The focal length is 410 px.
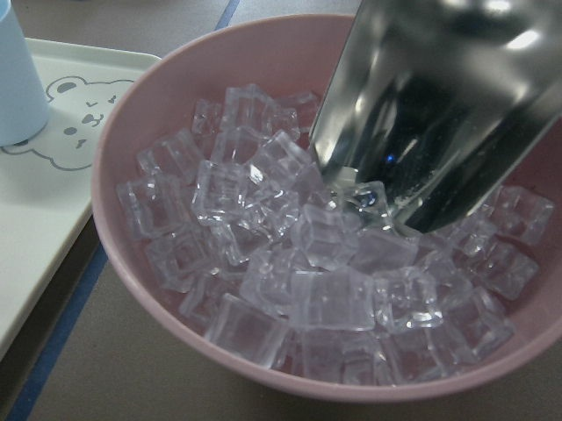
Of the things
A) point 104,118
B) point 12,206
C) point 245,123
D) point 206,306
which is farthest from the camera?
point 104,118

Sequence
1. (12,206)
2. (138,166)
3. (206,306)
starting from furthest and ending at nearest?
(12,206)
(138,166)
(206,306)

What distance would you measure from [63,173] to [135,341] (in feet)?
0.45

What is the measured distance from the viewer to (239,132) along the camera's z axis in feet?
0.68

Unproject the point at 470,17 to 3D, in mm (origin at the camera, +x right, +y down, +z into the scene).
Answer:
(74, -77, 160)

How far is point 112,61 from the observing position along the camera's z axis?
0.35 metres

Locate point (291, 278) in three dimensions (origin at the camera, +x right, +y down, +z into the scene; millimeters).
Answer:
(4, 25, 156)

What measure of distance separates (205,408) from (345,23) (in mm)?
213

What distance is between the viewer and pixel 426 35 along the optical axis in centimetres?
17.0

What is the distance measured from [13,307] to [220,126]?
0.492 ft

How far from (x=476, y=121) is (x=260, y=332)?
12.3cm

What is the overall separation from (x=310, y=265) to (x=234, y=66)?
123mm

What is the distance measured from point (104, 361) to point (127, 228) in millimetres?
83

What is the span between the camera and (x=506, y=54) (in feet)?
0.53

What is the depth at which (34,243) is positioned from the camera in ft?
0.81

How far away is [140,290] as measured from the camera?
138 millimetres

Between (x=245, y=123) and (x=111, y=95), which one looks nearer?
(x=245, y=123)

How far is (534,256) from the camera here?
0.560 ft

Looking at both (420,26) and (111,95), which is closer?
(420,26)

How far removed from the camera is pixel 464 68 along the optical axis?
0.17m

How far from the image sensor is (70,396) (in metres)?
0.20

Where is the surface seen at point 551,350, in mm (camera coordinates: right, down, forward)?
(142, 72, 213)

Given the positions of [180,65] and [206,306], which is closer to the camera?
[206,306]
